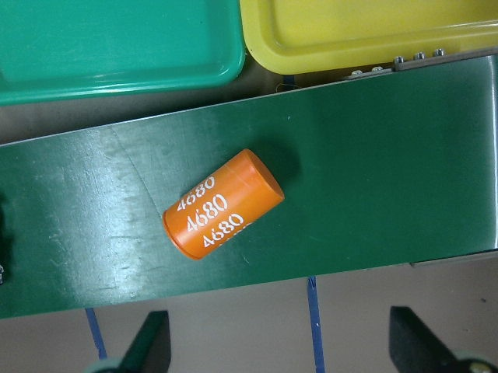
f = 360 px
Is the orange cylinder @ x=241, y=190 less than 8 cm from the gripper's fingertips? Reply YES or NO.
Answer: NO.
